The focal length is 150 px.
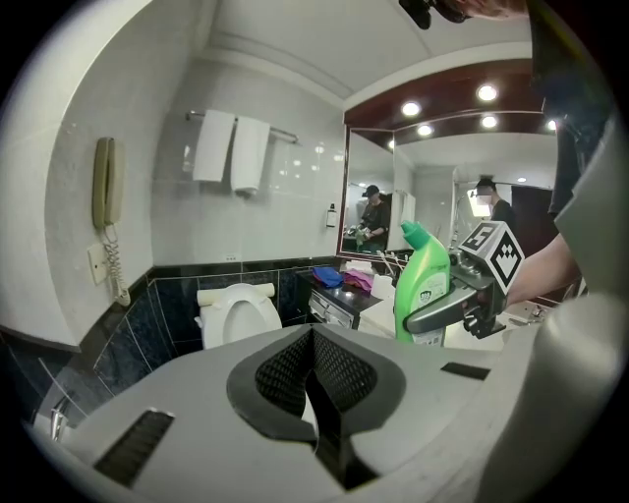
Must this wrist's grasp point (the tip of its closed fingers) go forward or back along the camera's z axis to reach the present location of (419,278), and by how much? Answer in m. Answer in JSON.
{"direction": "forward", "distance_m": 0.054}

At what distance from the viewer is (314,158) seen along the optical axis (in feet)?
2.954

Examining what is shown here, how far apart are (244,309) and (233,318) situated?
6.4 cm

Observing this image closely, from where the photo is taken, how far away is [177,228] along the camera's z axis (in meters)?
0.562

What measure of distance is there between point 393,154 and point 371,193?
1.352 ft

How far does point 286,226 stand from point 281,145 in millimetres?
489

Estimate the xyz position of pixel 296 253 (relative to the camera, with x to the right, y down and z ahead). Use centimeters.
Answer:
(-10.3, 3.0, 96.6)

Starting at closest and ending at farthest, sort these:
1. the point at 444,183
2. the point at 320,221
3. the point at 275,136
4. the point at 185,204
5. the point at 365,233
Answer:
the point at 185,204
the point at 275,136
the point at 320,221
the point at 365,233
the point at 444,183

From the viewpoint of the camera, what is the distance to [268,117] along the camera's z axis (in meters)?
0.679

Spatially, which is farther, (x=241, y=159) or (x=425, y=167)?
(x=425, y=167)

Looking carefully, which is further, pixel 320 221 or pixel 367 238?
pixel 367 238

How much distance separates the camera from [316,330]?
0.095 m

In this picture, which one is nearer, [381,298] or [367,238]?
[381,298]

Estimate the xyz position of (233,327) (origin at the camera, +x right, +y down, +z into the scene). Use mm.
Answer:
(-358, 358, 586)

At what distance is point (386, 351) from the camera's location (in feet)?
0.212

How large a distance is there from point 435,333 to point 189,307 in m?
0.982

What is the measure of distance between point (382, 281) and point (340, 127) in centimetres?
116.6

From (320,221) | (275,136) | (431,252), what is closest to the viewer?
(431,252)

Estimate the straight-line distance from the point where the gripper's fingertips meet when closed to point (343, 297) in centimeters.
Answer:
63.4

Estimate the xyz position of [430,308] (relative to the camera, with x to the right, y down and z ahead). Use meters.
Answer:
(0.146, 0.073, 0.146)

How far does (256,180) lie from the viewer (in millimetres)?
641

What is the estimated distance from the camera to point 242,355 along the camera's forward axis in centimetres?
6.5

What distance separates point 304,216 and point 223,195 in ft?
1.608

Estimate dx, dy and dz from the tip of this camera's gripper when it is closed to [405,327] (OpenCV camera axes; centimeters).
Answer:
(11.3, 4.8, 5.1)

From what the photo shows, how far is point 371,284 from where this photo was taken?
78.2 centimetres

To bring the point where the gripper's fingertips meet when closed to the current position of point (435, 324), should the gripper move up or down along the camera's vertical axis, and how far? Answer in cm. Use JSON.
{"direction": "down", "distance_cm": 3.8}

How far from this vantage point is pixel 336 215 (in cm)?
100.4
